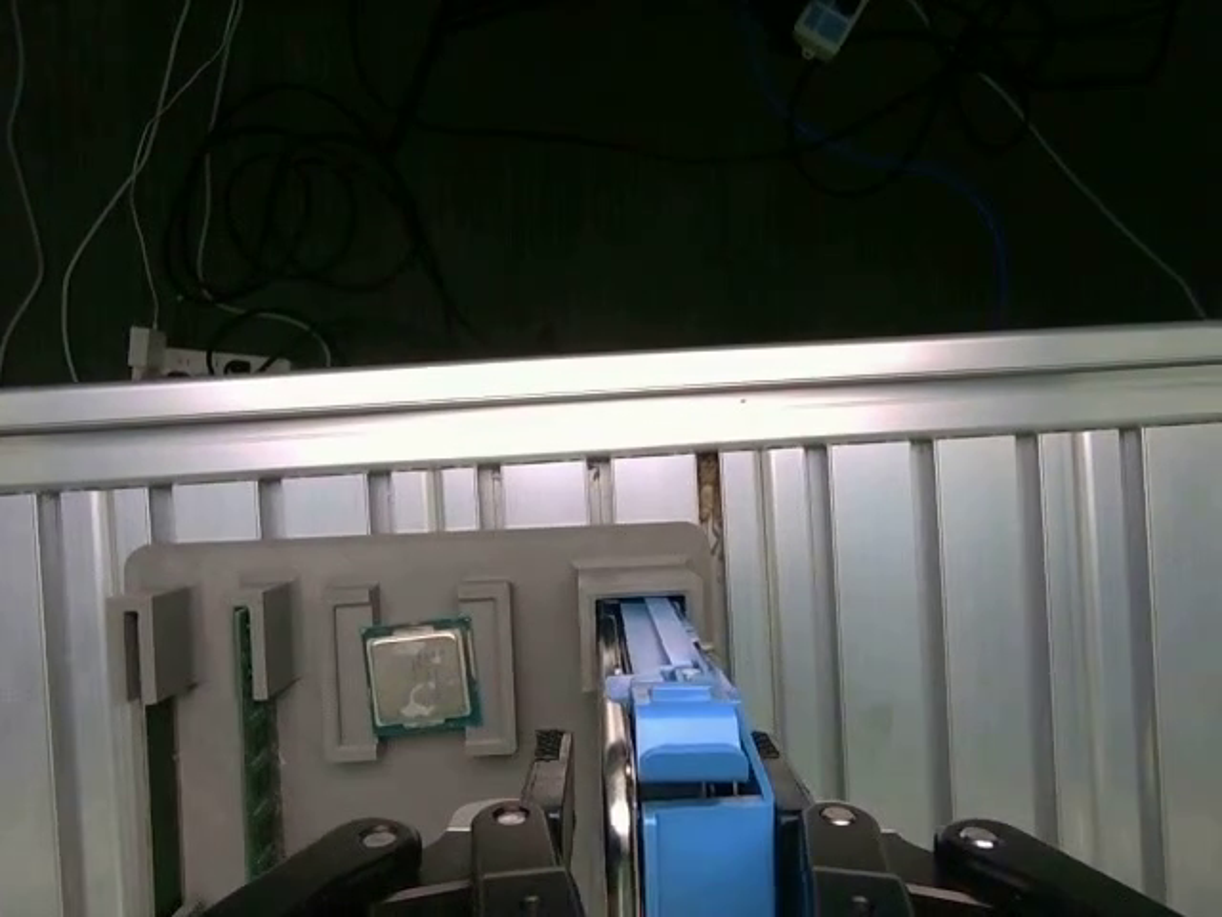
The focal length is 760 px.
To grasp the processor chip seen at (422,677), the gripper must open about 1.4 inches.
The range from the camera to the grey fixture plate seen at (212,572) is 10.3 inches.
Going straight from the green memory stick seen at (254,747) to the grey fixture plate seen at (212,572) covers 2.4 inches.
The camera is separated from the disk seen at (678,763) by 4.6 inches.
